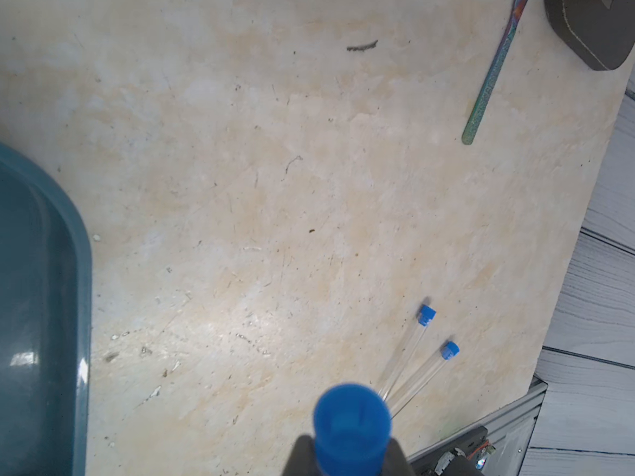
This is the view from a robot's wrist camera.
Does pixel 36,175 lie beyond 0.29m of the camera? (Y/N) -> N.
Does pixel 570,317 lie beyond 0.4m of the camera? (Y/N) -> Y.
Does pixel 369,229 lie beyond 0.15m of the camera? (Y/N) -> Y.
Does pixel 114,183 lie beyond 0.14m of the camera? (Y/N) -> Y.
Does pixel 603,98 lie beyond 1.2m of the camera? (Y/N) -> N.
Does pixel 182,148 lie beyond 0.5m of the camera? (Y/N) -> N.
